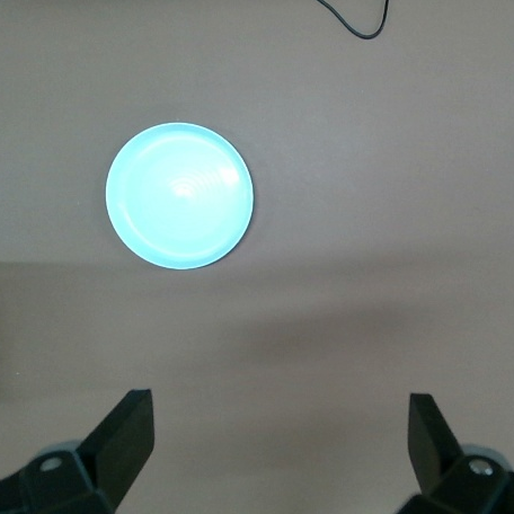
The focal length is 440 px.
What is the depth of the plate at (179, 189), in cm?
55.7
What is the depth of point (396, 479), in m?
0.627
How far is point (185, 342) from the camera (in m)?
0.590
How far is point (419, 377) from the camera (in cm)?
61.3
